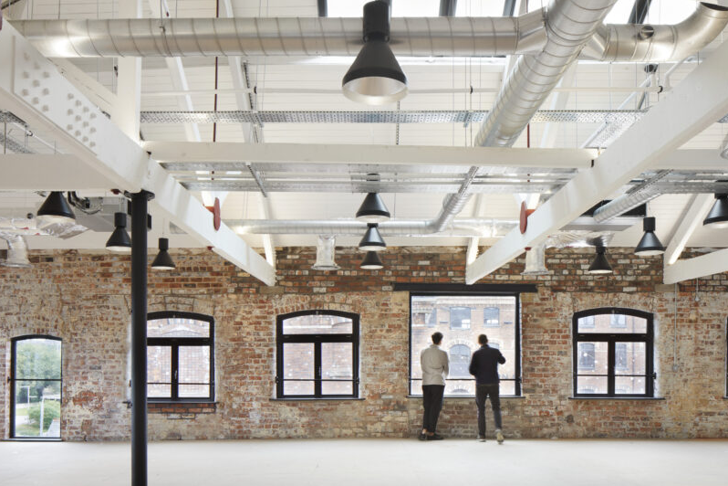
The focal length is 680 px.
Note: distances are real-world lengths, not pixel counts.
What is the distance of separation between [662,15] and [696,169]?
149 inches

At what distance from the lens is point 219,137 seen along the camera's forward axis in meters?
9.29

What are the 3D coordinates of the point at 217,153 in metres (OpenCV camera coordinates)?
(-1.17, -0.71, 5.44)

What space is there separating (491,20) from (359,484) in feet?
16.7

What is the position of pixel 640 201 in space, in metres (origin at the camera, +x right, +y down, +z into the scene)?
(2.76, -0.41, 6.74)

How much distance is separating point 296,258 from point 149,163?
5636 millimetres

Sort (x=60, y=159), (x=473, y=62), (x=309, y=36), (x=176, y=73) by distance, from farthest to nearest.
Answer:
1. (x=473, y=62)
2. (x=176, y=73)
3. (x=60, y=159)
4. (x=309, y=36)

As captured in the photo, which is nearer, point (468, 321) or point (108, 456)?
point (108, 456)

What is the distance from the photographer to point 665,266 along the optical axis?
10.7 metres

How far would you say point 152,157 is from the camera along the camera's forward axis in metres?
5.45

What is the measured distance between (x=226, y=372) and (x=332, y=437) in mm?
1938

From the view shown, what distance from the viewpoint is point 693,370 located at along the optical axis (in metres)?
10.7

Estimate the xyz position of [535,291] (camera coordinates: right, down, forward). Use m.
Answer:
(2.76, 0.78, 10.87)

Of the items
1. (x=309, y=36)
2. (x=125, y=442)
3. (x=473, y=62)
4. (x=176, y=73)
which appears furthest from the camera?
(x=125, y=442)

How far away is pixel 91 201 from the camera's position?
27.2 feet

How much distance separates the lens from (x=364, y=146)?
550 cm

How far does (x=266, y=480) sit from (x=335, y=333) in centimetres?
374

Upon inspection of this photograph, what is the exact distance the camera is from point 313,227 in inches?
362

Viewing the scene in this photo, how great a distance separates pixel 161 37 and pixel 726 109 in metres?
3.16

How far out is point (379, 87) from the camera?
3461mm

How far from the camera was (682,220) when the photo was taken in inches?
410

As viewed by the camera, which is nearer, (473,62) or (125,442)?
(473,62)

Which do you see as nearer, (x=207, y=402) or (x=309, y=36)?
(x=309, y=36)
